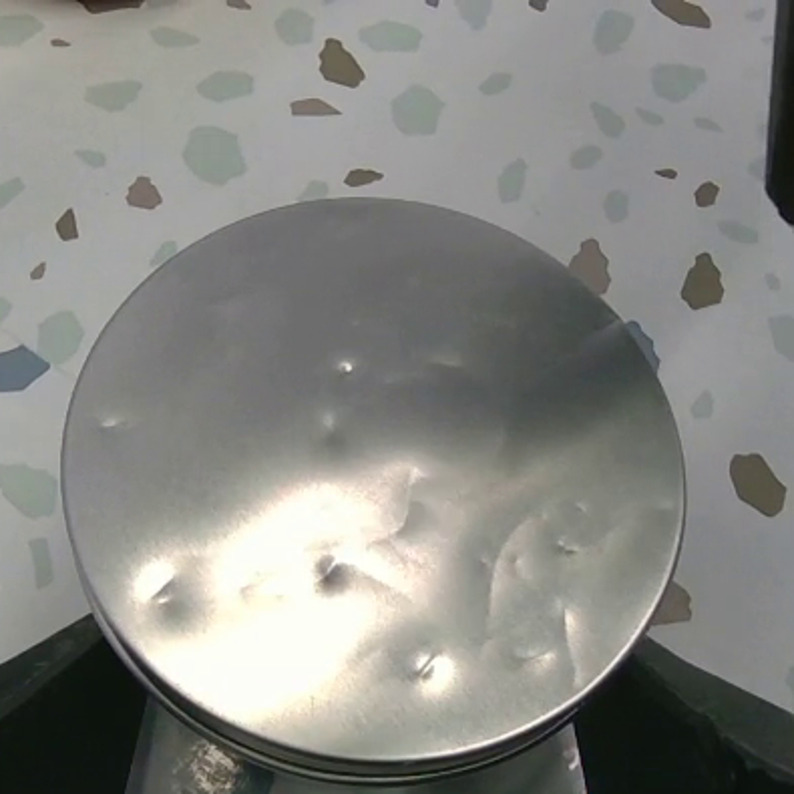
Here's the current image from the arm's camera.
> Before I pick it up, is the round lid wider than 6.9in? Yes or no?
no
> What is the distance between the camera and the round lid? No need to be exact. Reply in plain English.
Measured from the camera, the round lid is 4in away.
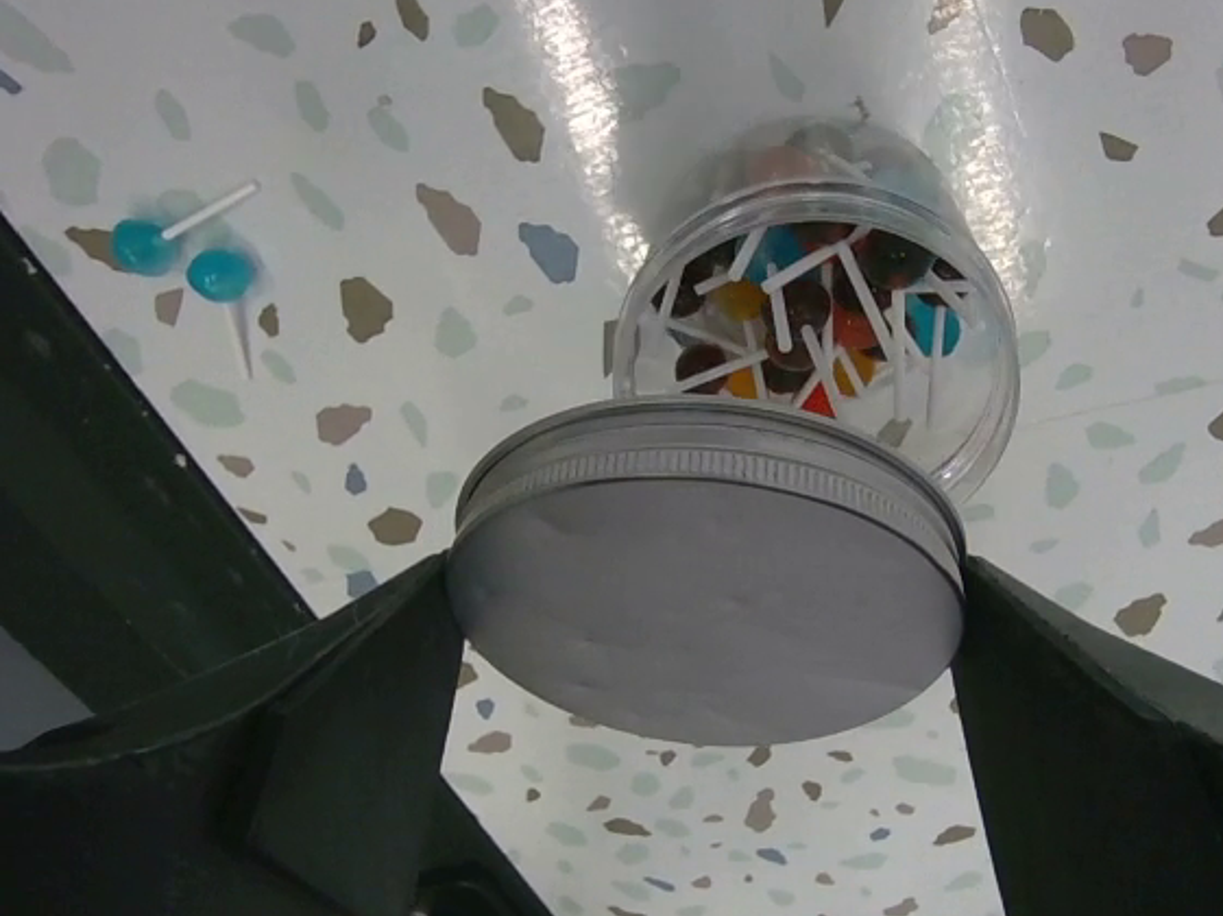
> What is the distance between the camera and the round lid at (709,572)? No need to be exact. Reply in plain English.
Measured from the camera, the round lid at (709,572) is 5in away.
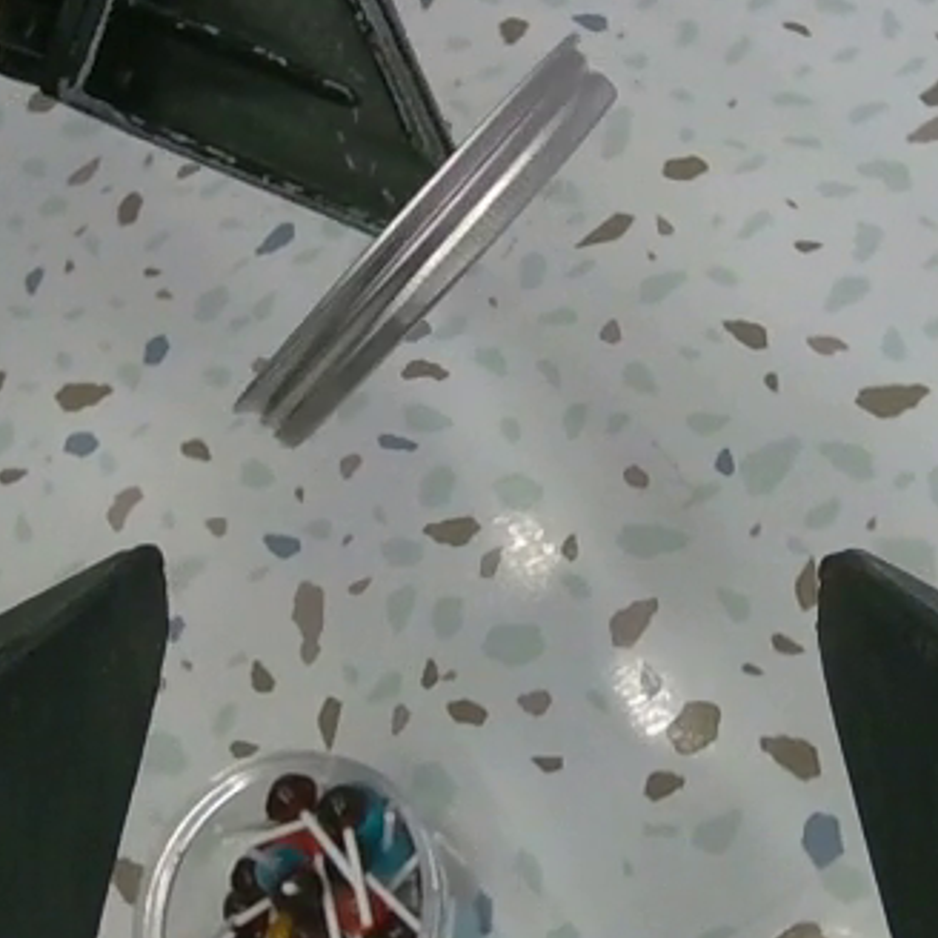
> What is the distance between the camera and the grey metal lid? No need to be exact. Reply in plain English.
Measured from the camera, the grey metal lid is 6in away.
